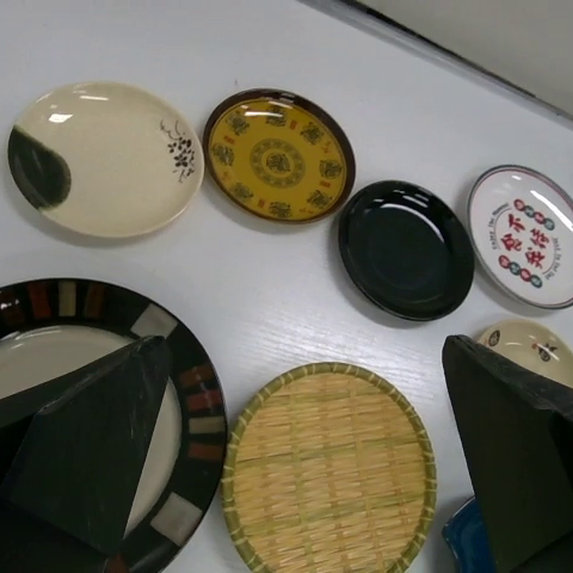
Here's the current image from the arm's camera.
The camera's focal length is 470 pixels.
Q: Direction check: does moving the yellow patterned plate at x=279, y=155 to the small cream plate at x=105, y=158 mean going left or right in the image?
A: left
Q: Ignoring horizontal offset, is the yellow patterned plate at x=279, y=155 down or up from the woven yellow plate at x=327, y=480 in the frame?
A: up
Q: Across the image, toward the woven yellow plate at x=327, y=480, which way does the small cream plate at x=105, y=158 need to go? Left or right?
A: right
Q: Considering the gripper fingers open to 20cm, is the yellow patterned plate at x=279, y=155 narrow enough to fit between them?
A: yes
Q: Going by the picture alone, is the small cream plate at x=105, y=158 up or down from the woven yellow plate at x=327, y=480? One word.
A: up
